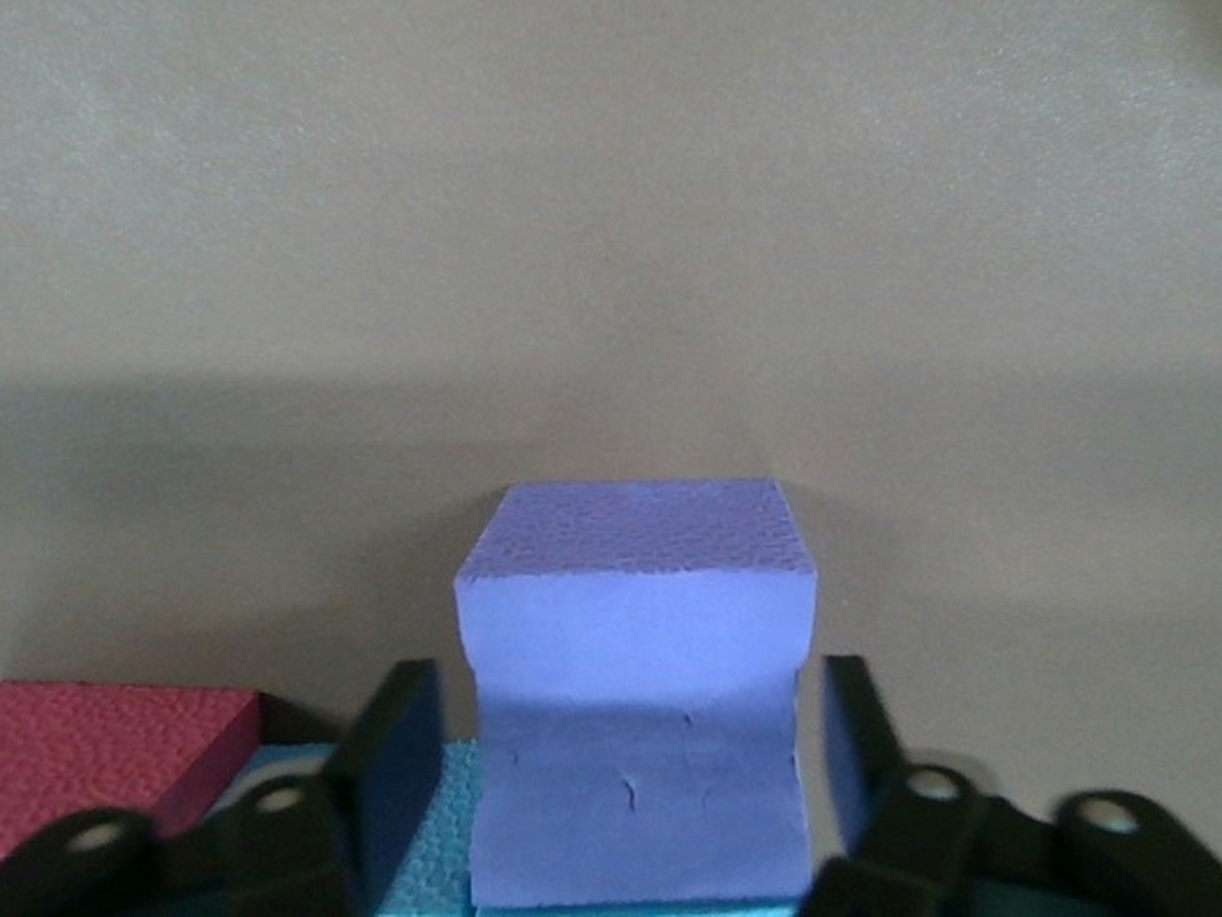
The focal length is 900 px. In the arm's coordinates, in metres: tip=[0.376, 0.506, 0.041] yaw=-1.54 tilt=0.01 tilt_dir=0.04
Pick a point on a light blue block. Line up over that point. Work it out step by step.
Light blue block: at (442, 848)
Spot straight below the gripper: (630, 692)
Error right in the image: about -0.040 m
Error up in the image: about -0.039 m
Image right, in the arm's axes = (cos(yaw), sin(yaw)) = (cos(-1.54), sin(-1.54)) = (0.031, -1.000)
Image up, in the arm's axes = (-sin(yaw), cos(yaw)) = (1.000, 0.031)
Move = error right * image right + error up * image up = -0.040 * (0.031, -1.000) + (-0.039) * (1.000, 0.031) = (-0.040, 0.039) m
Goal = tip + move = (0.376, 0.506) + (-0.040, 0.039) = (0.336, 0.545) m
Distance to move = sqrt((-0.040)^2 + 0.039^2) = 0.056 m
Lined up already (within 0.02 m)? 0.056 >= 0.02, so no
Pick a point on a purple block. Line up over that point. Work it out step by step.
Purple block: at (634, 664)
Spot straight below the gripper: (630, 692)
Error right in the image: about 0.002 m
Error up in the image: about 0.015 m
Image right, in the arm's axes = (cos(yaw), sin(yaw)) = (cos(-1.54), sin(-1.54)) = (0.031, -1.000)
Image up, in the arm's axes = (-sin(yaw), cos(yaw)) = (1.000, 0.031)
Move = error right * image right + error up * image up = 0.002 * (0.031, -1.000) + 0.015 * (1.000, 0.031) = (0.015, -0.002) m
Goal = tip + move = (0.376, 0.506) + (0.015, -0.002) = (0.391, 0.504) m
Distance to move = sqrt(0.015^2 + (-0.002)^2) = 0.015 m
Lined up already (within 0.02 m)? 0.015 < 0.02, so yes
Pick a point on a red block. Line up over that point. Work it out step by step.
Red block: at (84, 756)
Spot straight below the gripper: (630, 692)
Error right in the image: about -0.113 m
Error up in the image: about -0.020 m
Image right, in the arm's axes = (cos(yaw), sin(yaw)) = (cos(-1.54), sin(-1.54)) = (0.031, -1.000)
Image up, in the arm's axes = (-sin(yaw), cos(yaw)) = (1.000, 0.031)
Move = error right * image right + error up * image up = -0.113 * (0.031, -1.000) + (-0.020) * (1.000, 0.031) = (-0.024, 0.112) m
Goal = tip + move = (0.376, 0.506) + (-0.024, 0.112) = (0.352, 0.618) m
Distance to move = sqrt((-0.024)^2 + 0.112^2) = 0.115 m
Lined up already (within 0.02 m)? 0.115 >= 0.02, so no
